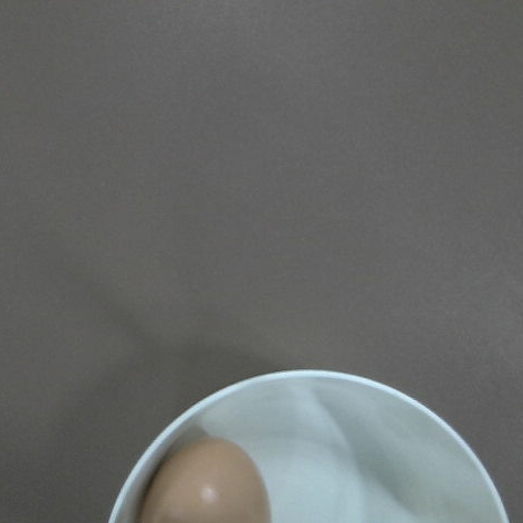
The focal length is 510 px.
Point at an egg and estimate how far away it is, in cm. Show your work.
Pixel: (207, 487)
Edge pixels: (149, 484), (263, 484)
Span in pixels = 263 − 149 = 114 px
Actual span ≈ 3.6 cm
Distance = focal length × actual span ÷ span in pixels = 510 × 3.6 ÷ 114 = 16.1 cm
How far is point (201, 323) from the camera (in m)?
0.191
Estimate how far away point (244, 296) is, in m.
0.192
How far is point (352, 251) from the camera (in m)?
0.195
